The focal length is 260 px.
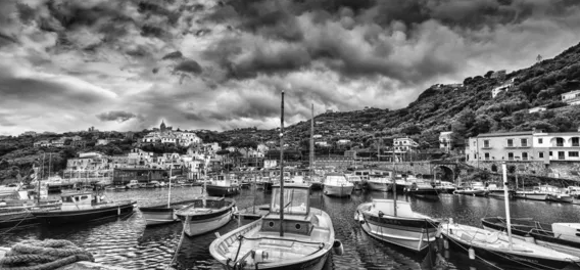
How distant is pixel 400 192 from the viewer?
4464cm

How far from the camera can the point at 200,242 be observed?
54.0 feet

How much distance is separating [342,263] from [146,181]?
251 ft

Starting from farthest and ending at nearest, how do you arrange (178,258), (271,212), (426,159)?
(426,159)
(178,258)
(271,212)

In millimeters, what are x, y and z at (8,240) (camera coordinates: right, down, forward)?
(-18925, 7126, 17382)

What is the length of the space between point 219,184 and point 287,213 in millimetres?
37955

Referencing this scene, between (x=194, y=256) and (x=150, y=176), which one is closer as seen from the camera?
(x=194, y=256)

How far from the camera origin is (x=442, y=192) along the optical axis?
141 ft

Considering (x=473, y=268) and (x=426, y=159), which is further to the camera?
(x=426, y=159)

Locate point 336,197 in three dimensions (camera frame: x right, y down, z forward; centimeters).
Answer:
(718, 976, 3984)

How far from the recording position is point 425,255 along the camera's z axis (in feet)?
45.4

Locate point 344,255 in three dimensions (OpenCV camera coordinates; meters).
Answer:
(3.02, 6.66, 14.23)

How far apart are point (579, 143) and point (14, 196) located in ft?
272

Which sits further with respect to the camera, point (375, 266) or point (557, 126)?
point (557, 126)

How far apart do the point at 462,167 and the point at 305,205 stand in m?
54.7

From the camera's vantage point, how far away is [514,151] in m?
48.5

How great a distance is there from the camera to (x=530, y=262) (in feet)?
35.1

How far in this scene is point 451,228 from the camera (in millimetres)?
14966

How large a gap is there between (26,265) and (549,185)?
59.5 m

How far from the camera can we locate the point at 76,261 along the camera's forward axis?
16.9 feet

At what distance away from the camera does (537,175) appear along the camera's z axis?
44479 mm

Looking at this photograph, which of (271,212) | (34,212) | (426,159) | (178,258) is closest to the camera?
(271,212)

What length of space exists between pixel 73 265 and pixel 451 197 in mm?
43424
